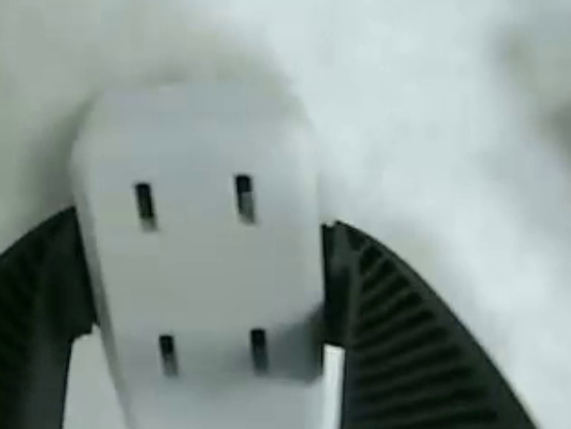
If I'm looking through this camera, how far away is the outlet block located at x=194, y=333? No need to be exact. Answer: About 115 mm.
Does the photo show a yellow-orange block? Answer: No.
